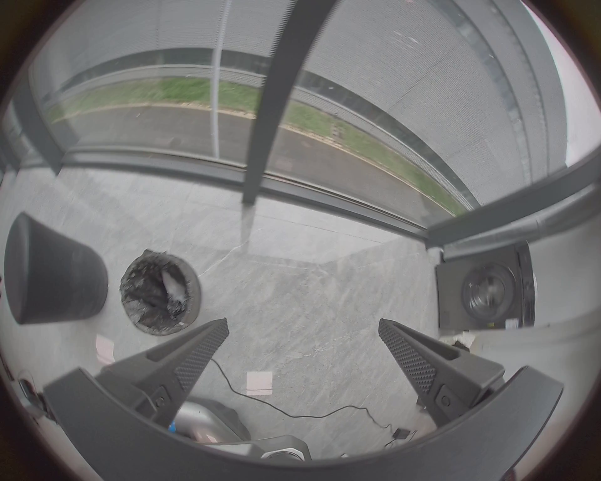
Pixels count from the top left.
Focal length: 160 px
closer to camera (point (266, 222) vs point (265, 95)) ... Point (265, 95).
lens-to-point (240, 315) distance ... 24.5 in.
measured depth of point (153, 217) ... 23.0 in.
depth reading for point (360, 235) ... 38.0 in.
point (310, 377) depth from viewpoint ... 24.5 in.
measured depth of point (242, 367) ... 21.8 in.
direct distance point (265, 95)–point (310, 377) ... 41.3 in.
